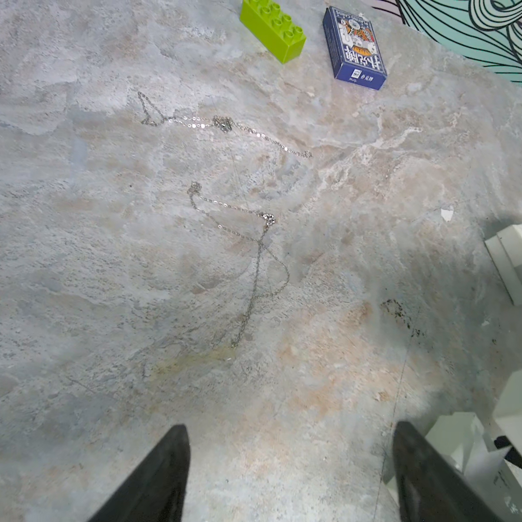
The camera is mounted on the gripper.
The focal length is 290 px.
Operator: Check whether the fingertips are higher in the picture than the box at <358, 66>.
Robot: no
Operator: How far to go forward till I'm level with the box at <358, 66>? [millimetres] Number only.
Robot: 319
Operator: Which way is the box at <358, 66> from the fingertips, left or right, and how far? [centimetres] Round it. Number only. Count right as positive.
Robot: +8
